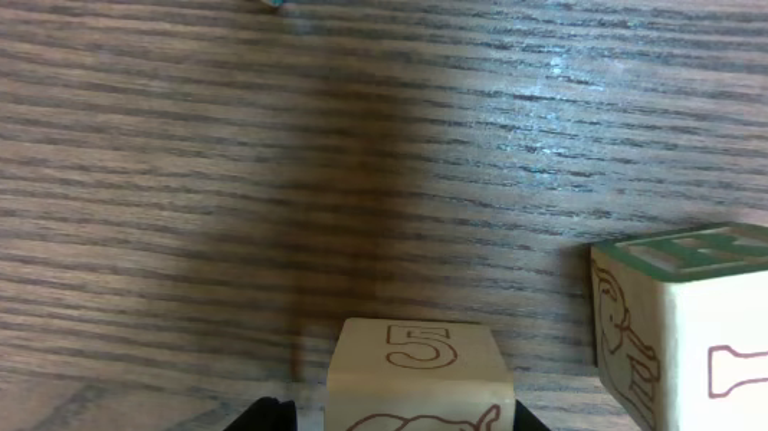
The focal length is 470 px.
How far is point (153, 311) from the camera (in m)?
0.110
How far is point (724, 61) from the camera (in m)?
0.089
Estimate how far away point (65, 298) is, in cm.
11.0
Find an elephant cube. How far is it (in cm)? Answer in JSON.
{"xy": [422, 397], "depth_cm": 7.5}
